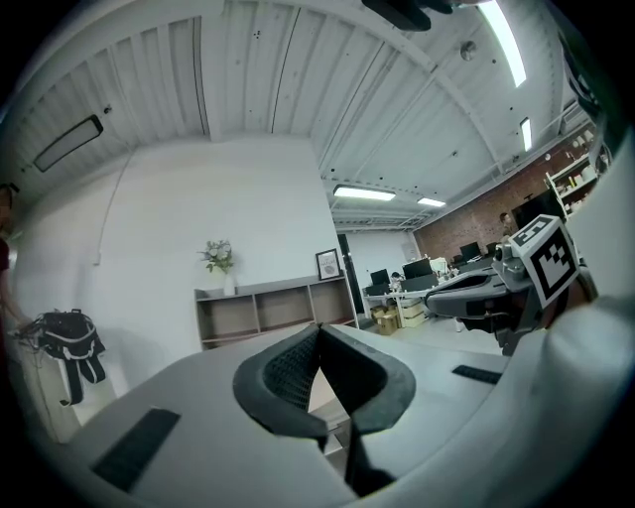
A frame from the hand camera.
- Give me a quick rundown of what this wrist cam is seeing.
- It's a fisheye view of a bright, white-walled office or lab with a ribbed ceiling and a brick wall at the far right. A shelf unit with a plant and a framed picture on top stands against the wall, and a black and white bag is off to the left. Desks with monitors are in the back, and some robot hardware with a black and white marker cube is on the right.
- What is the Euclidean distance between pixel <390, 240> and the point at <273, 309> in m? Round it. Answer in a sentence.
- The point at <273, 309> lies at a distance from pixel <390, 240> of about 3.04 metres.
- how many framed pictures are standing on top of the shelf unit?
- Just one
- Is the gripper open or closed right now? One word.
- Open
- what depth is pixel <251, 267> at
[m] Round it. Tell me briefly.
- In camera coordinates, pixel <251, 267> has a depth of 0.67 metres.
